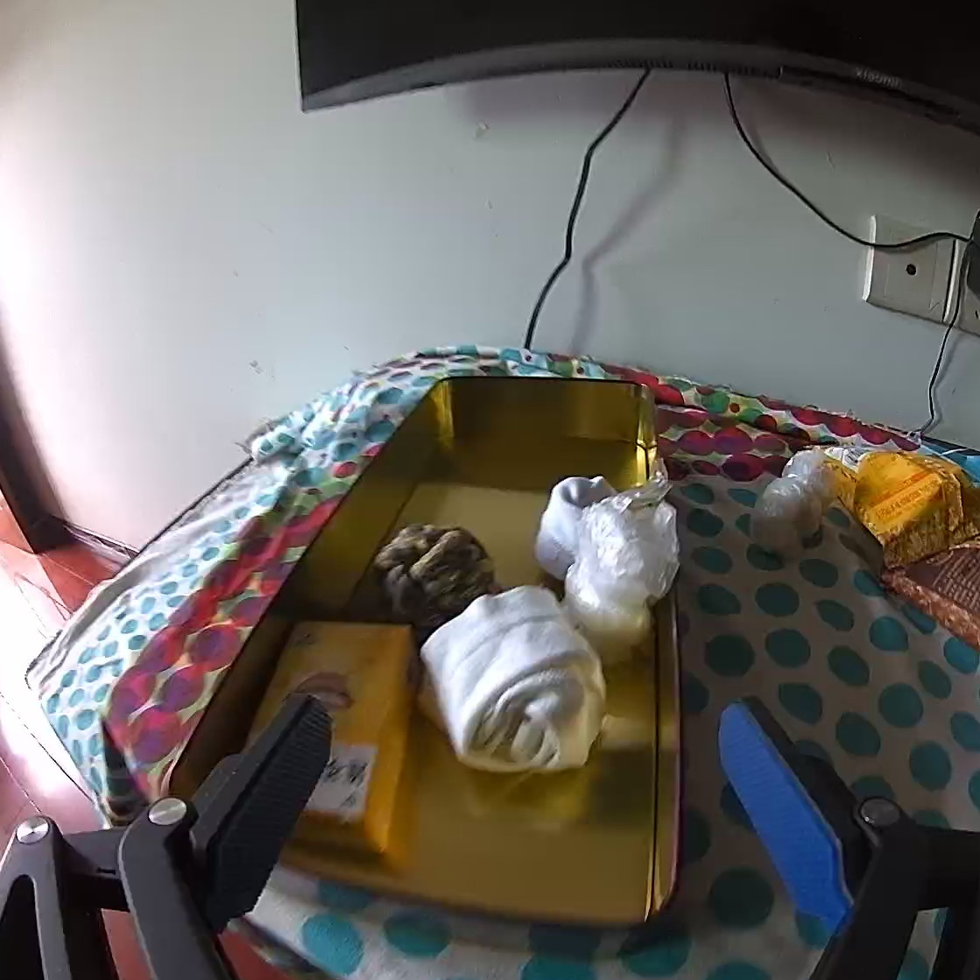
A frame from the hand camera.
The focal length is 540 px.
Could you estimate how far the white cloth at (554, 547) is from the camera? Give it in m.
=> Roughly 0.254 metres from the viewpoint.
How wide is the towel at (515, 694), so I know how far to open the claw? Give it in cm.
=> 5.7 centimetres, roughly.
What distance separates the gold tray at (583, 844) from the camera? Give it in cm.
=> I'd say 16.7 centimetres.
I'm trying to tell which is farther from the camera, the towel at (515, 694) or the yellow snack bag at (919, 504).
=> Farther: the yellow snack bag
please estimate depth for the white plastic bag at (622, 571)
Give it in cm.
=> The white plastic bag at (622, 571) sits about 19.4 centimetres away.
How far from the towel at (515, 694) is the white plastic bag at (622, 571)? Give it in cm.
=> ~6.0 centimetres
